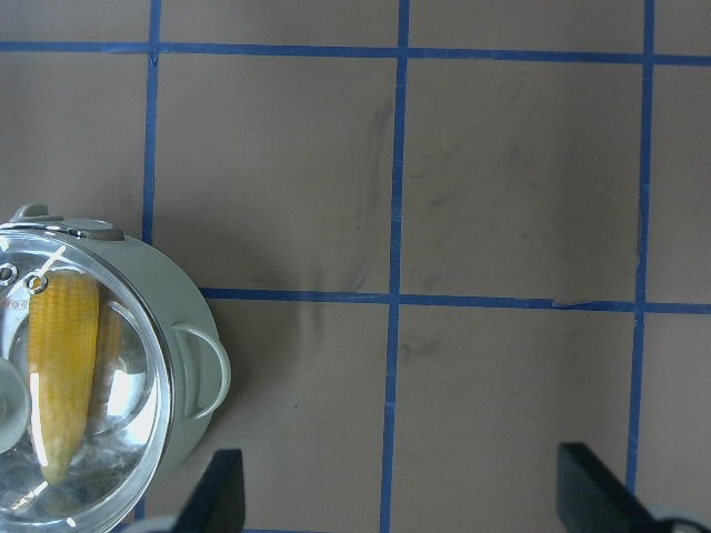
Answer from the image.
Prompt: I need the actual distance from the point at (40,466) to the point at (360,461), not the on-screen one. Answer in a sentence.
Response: The vector from the point at (40,466) to the point at (360,461) has a length of 27.7 cm.

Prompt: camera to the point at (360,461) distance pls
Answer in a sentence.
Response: The point at (360,461) lies at roughly 50.3 cm from the camera.

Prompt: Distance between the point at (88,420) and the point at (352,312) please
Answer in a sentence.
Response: The distance separating the point at (88,420) and the point at (352,312) is roughly 24.9 cm.

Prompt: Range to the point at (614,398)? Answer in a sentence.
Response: The distance between the lens and the point at (614,398) is 49.6 cm.

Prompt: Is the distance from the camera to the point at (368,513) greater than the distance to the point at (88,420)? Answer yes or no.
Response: yes

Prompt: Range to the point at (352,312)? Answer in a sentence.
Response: From the viewpoint of this photo, the point at (352,312) is 50.0 cm away.

